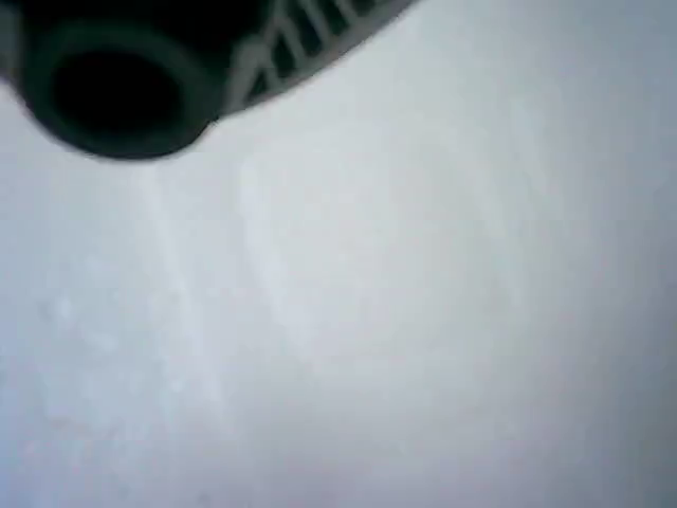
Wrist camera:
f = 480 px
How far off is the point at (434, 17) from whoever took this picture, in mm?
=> The depth is 182 millimeters.
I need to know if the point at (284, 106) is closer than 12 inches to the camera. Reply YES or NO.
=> YES.
